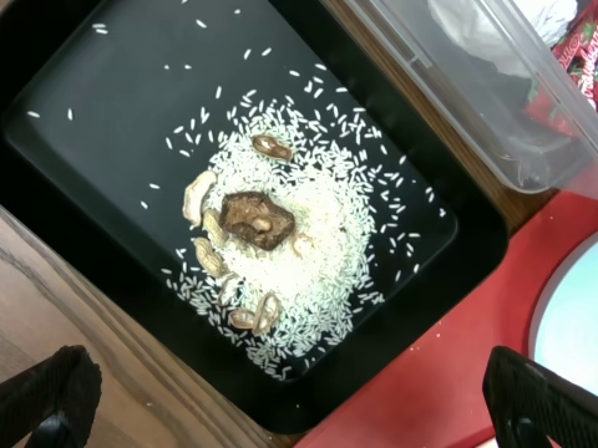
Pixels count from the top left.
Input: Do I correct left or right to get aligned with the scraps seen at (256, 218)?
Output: left
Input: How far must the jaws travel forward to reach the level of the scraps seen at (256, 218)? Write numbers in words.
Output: fourteen centimetres
